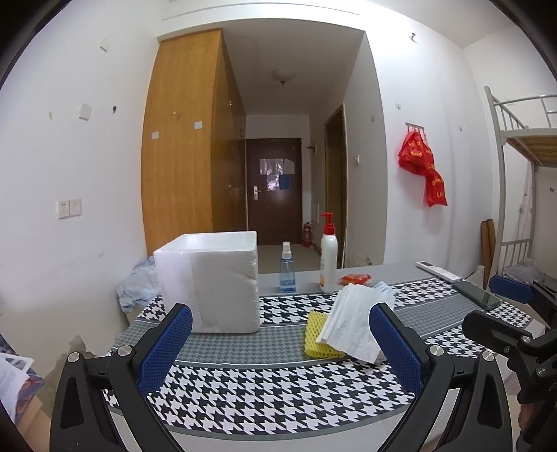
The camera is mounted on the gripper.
<question>Looking at this photo, is the white pump bottle near <328, 256> or the white folded cloth near <352, 322> farther from where the picture was taken? Tell me briefly.</question>
<answer>The white pump bottle, it's more distant.</answer>
<question>Looking at this photo, is the white foam box near <212, 282> or the blue spray bottle near <287, 268> farther from where the picture was taken? Tell me briefly.</question>
<answer>The blue spray bottle, it's more distant.</answer>
<question>Looking at this photo, is the houndstooth cloth near <279, 393> or the point at <256, 208> farther from where the picture was taken? Tell me briefly.</question>
<answer>The point at <256, 208>, it's more distant.</answer>
<question>Looking at this photo, is the point at <331, 254> or the point at <390, 395> farther from where the picture was taken? Tell me briefly.</question>
<answer>The point at <331, 254>, it's more distant.</answer>
<question>Looking at this photo, is the point at <247, 119> or the point at <136, 220> farther from where the picture was taken? Tell me briefly.</question>
<answer>The point at <247, 119>, it's more distant.</answer>
<question>Looking at this photo, is the point at <146, 266> or the point at <237, 125> farther from where the picture was taken? Tell me briefly.</question>
<answer>The point at <237, 125>, it's more distant.</answer>
<question>Please compute the straight-line distance between the blue spray bottle near <287, 268> and the white folded cloth near <352, 322>. Measure in centimetres. Tell me briefly.</question>
<answer>Roughly 25.2 cm.</answer>
